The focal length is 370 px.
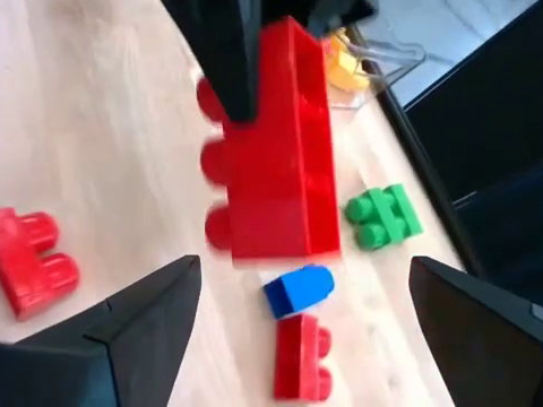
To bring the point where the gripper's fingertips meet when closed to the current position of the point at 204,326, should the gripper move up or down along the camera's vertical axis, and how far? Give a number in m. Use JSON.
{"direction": "down", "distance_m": 0.076}

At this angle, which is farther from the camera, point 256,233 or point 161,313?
point 256,233

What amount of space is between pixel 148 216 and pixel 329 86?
1.077ft

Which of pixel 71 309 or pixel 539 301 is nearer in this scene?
pixel 71 309

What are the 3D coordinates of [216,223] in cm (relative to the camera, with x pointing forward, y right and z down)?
(16.4, -2.5, 0.9)

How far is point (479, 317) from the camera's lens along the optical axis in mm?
75

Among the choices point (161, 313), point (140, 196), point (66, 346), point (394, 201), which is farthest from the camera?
point (394, 201)

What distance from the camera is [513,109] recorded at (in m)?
1.320

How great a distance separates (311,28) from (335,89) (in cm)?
34.9

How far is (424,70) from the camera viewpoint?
2.293 meters

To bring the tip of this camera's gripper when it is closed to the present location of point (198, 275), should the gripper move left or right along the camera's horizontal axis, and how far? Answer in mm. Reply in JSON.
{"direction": "left", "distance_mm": 31}

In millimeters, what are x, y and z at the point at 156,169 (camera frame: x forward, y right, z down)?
(321, -101, -30)

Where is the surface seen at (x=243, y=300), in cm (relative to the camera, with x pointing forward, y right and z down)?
(30.8, -2.3, 8.2)

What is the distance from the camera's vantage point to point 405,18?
7.887 ft

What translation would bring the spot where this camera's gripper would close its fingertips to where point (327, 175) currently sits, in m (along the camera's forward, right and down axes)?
(0.046, 0.013, -0.031)

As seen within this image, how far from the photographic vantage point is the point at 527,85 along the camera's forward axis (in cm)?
129.0

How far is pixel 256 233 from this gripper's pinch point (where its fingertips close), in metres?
0.043

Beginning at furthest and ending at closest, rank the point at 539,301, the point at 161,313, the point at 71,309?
1. the point at 539,301
2. the point at 71,309
3. the point at 161,313

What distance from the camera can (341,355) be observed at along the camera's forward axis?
33.1 cm

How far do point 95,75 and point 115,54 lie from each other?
0.037 meters

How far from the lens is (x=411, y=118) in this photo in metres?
1.701

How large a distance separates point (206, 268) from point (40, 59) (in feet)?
0.754

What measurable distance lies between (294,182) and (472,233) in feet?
5.213

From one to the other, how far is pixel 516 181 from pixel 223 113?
1454mm

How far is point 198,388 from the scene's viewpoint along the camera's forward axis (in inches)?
10.25

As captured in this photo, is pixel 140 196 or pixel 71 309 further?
pixel 140 196

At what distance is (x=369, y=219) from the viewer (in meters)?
0.407
